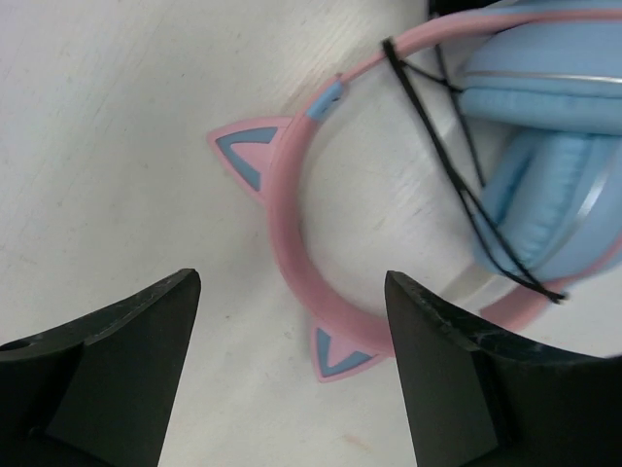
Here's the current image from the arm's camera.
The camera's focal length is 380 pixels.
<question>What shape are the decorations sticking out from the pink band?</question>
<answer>Triangular, like cat ears</answer>
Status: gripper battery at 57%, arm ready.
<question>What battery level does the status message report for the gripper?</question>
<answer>57%</answer>
<question>Estimate depth: the surface at x=194, y=200.</question>
<answer>around 249 mm</answer>
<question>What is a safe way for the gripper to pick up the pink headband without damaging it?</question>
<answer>Grip the band gently</answer>
<question>What depth would a depth sensor at the camera report for the pink cat-ear headband at x=289, y=244?</question>
<answer>around 234 mm</answer>
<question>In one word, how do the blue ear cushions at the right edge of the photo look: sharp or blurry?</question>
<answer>Blurry</answer>
